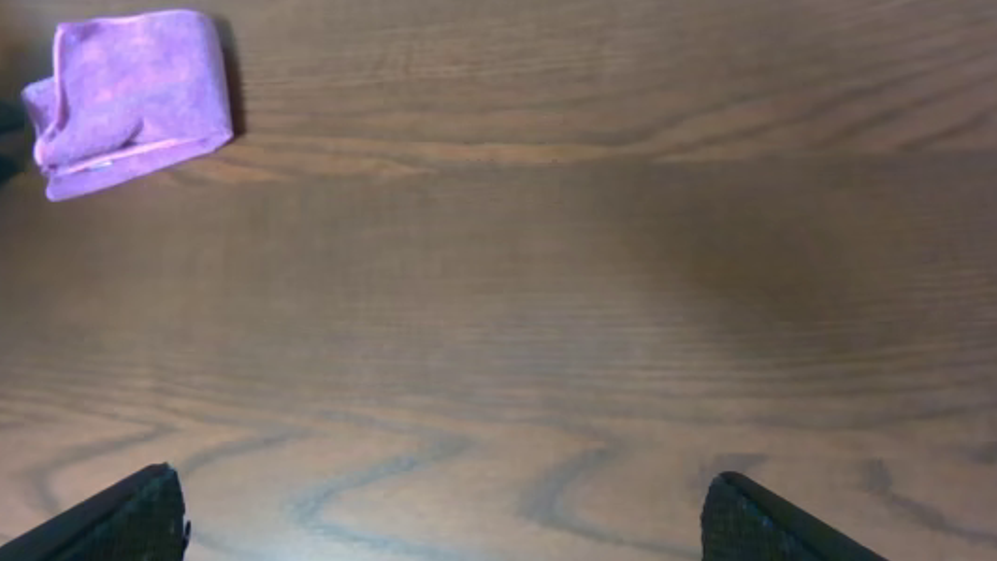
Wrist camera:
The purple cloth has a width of 0.148 m.
